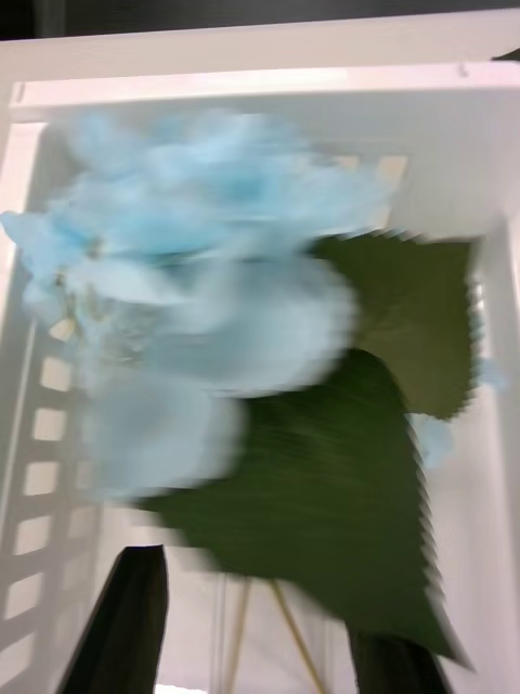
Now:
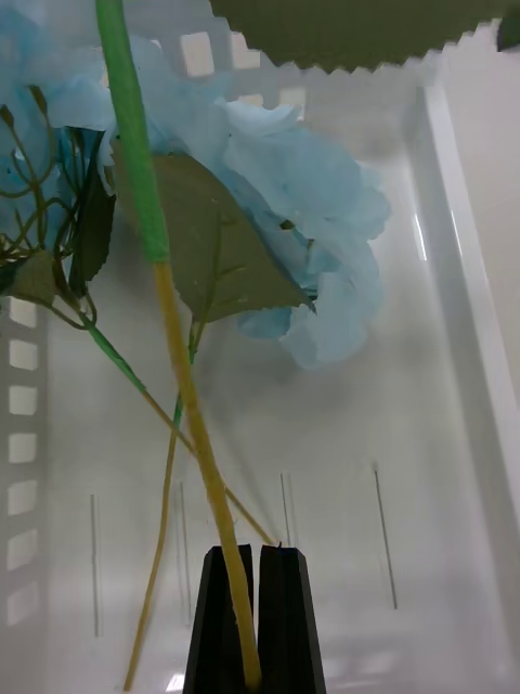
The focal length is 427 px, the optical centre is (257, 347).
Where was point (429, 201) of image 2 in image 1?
[498, 329]
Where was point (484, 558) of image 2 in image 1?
out of view
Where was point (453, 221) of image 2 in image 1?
out of view
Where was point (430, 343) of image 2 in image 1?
[484, 471]
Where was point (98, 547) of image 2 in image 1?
hidden
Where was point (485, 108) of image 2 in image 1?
out of view
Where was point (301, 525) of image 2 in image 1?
[336, 636]
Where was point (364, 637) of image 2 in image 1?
out of view
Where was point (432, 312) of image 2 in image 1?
[489, 440]
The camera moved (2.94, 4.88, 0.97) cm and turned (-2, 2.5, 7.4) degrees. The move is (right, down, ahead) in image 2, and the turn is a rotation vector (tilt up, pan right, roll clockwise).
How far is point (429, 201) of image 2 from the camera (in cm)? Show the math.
Match in image 1: (498, 329)
Lens distortion: small
With the camera's turn undone = (498, 329) rotated by (2, -2.5, -7.4) degrees = (470, 286)
Shift in y = 286 - 201 = 85 px
Pixels from centre = 286 - 347 = -61 px
Depth = (focal length · move down - pixels from centre · move ahead) / shift = (427 · 4.88 - (-61) · 0.97) / 85 = (2083.76 - (-59.17)) / 85 = 2142.93 / 85 = 25.2 cm
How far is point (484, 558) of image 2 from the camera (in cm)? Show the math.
Match in image 1: out of view, so can't triangulate
Estimated depth ≈ 21.7 cm
